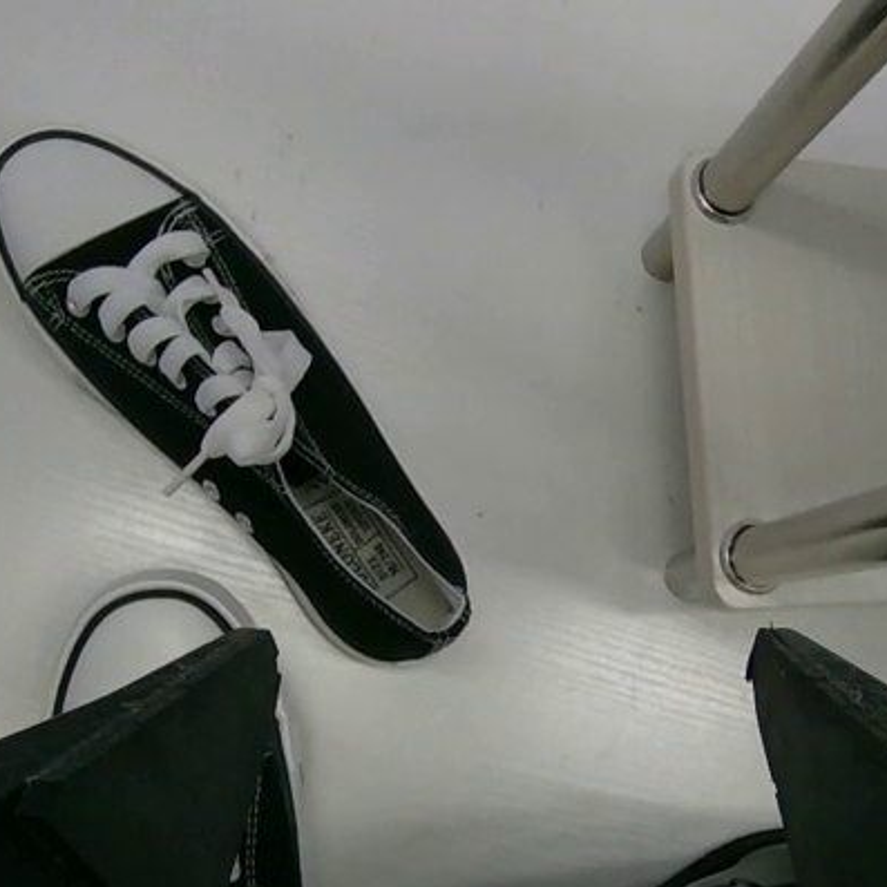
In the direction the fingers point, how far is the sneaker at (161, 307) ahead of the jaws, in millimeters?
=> 186 mm
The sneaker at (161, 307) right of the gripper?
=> Nope
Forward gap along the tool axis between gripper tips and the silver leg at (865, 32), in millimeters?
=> 211 mm
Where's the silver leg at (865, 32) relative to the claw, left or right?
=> Right
